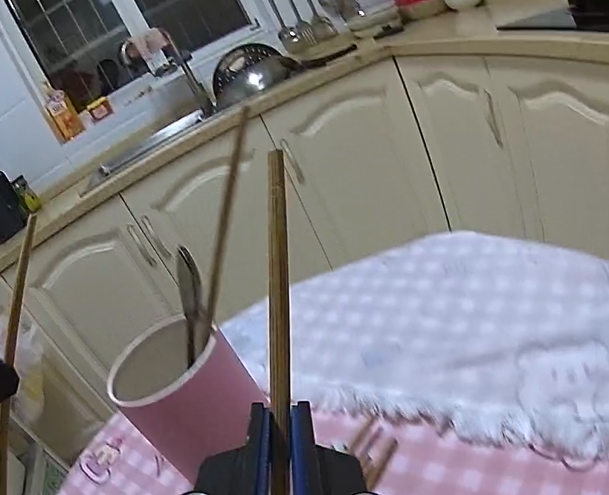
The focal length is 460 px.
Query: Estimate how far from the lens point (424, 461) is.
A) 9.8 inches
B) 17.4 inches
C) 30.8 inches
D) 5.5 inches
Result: A)
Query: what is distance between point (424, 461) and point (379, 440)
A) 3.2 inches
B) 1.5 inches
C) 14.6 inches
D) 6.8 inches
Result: B)
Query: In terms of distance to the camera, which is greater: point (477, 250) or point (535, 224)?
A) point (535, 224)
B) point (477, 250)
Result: A)
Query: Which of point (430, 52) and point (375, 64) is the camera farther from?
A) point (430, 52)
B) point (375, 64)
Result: B)
